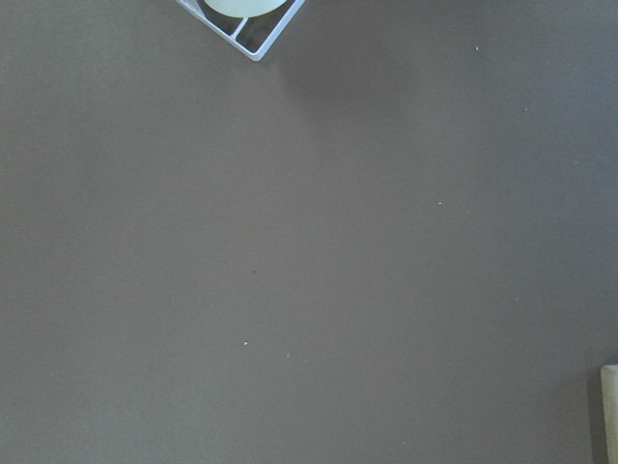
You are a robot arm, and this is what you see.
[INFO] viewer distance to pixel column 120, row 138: 397 millimeters
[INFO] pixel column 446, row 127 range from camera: 383 millimeters
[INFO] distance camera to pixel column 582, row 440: 372 millimeters
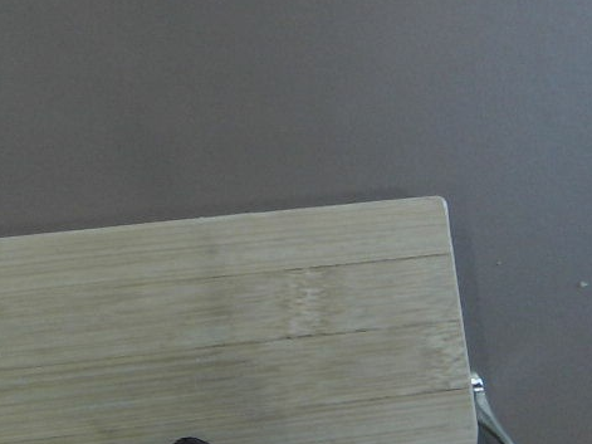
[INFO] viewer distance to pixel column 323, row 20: 232 millimeters
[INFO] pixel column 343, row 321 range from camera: 203 millimeters
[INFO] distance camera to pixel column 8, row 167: 208 millimeters
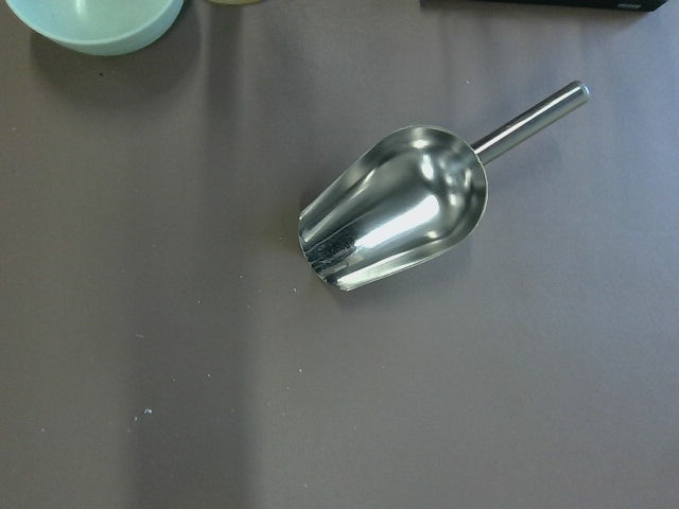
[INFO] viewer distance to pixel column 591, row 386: 397 millimeters
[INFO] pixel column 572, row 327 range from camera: 400 millimeters
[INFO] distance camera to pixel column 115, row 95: 398 millimeters
